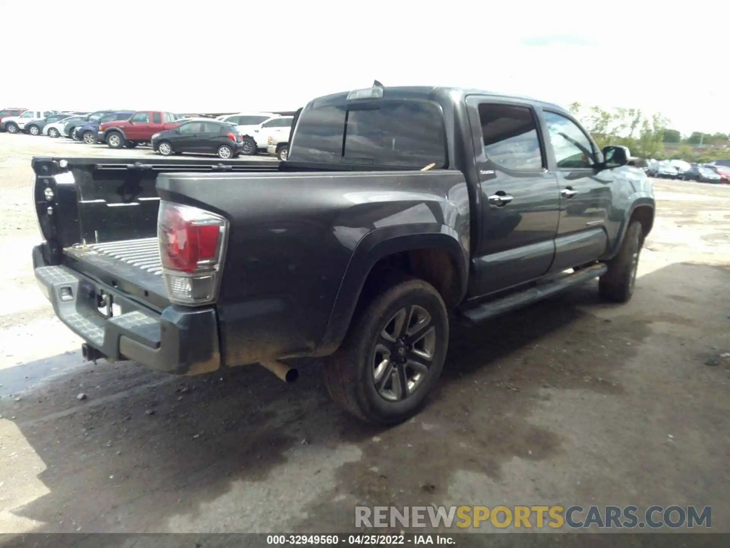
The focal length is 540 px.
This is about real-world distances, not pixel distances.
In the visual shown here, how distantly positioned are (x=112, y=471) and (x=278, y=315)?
127cm

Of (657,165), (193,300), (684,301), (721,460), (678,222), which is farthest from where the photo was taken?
(657,165)

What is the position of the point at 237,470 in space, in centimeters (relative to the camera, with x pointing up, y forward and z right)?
(-103, 283, -67)

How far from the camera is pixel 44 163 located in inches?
131

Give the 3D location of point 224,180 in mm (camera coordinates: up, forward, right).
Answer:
(395, 2289, -594)

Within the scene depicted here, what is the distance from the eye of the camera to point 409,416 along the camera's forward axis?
10.9ft

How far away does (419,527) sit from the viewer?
2467 millimetres

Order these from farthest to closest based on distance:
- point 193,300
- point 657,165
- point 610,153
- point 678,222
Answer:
point 657,165
point 678,222
point 610,153
point 193,300

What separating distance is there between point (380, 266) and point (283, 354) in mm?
826

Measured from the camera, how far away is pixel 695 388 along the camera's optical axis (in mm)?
3859

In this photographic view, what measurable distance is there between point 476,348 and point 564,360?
2.26 ft

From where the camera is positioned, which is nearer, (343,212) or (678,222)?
(343,212)

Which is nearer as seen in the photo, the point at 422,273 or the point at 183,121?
the point at 422,273

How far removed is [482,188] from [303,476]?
205 cm

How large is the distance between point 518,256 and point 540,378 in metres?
0.91

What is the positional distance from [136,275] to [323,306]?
1099 millimetres

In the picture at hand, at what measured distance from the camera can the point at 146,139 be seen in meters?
25.0

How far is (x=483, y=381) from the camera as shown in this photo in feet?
12.8

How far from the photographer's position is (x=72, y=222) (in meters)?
3.48

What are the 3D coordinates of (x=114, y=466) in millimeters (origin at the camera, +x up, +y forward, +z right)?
(-1016, 2855, -1323)

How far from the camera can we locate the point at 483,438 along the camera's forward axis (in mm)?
3156

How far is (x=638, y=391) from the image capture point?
378 cm

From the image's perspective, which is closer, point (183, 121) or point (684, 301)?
point (684, 301)
